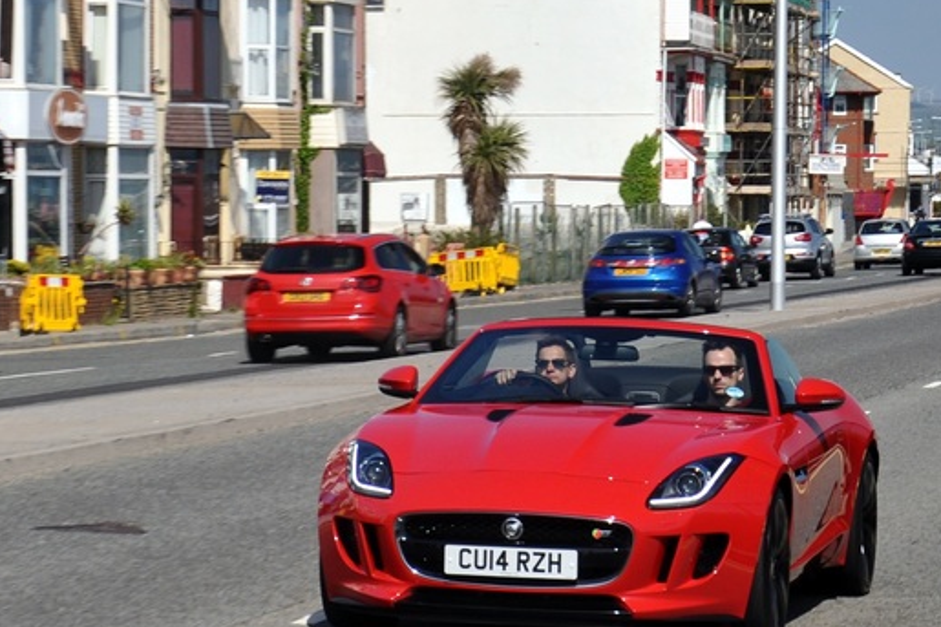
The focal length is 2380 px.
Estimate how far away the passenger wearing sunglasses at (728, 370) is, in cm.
977.3
